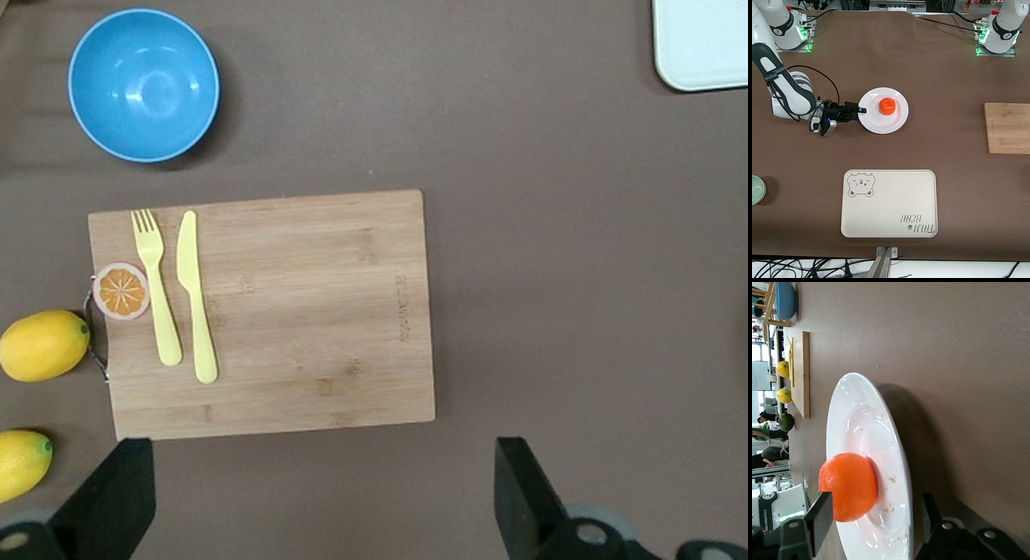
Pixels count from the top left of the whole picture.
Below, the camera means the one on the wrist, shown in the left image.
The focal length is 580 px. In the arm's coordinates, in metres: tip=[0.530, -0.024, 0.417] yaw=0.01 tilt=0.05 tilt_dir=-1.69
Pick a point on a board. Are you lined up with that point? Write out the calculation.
Board: pixel (311, 315)
Going straight down, the gripper lands at: (355, 236)
Gap right in the picture: about -0.044 m
Gap up in the picture: about -0.079 m
Picture right, in the arm's axes = (cos(yaw), sin(yaw)) = (cos(0.01), sin(0.01)) = (1.000, 0.010)
Picture up, in the arm's axes = (-sin(yaw), cos(yaw)) = (-0.010, 1.000)
Move = gap right * picture right + gap up * picture up = -0.044 * (1.000, 0.010) + (-0.079) * (-0.010, 1.000) = (-0.043, -0.079) m
Target = tip + move = (0.530, -0.024) + (-0.043, -0.079) = (0.487, -0.103) m
Distance to move = sqrt((-0.043)^2 + (-0.079)^2) = 0.090 m
Lined up (within 0.02 m)? 0.090 >= 0.02, so no
